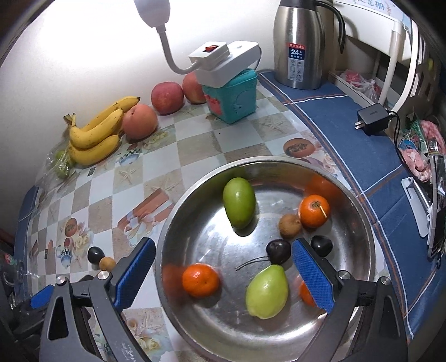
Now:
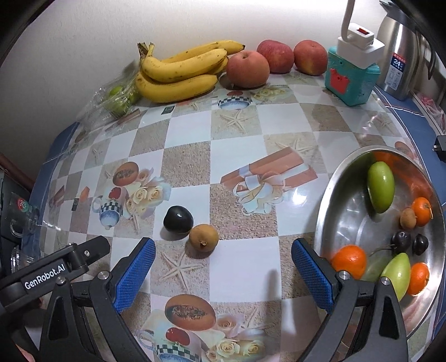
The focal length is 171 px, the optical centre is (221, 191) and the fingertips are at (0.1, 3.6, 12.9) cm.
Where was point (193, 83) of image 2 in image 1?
[102, 146]
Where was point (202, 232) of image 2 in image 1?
[104, 262]
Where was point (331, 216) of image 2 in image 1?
[179, 242]
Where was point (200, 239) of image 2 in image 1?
[103, 266]
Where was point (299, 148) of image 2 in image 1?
[166, 187]
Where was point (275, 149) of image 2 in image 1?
[150, 192]
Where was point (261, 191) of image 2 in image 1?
[139, 229]
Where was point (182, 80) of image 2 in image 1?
[96, 144]
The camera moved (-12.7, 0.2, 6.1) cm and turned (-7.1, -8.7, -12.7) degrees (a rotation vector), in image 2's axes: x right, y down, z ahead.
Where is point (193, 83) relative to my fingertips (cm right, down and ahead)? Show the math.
Match in image 1: (102, 146)
Lens distortion: too large to triangulate
Estimated depth: about 24.2 cm
Right of the camera: about -4.7 cm
Down from the camera: about -18.1 cm
Offset = (right, down, depth) - fingertips = (-4.7, -18.1, 24.2) - (0.1, 3.6, 12.9) = (-4.8, -21.7, 11.3) cm
Between the fingers? no
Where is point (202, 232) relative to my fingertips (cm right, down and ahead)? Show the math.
Match in image 1: (104, 262)
Lens distortion: too large to triangulate
Estimated depth: about 14.4 cm
Right of the camera = (x - centre x) * depth / focal length = (202 - 221) * 14.4 / 171 = -1.6 cm
Down from the camera = (y - centre y) * depth / focal length = (232 - 191) * 14.4 / 171 = 3.5 cm
Offset = (right, down, depth) - fingertips = (-1.6, 3.5, 14.4) - (0.1, 3.6, 12.9) = (-1.7, -0.1, 1.5) cm
Between the fingers? maybe
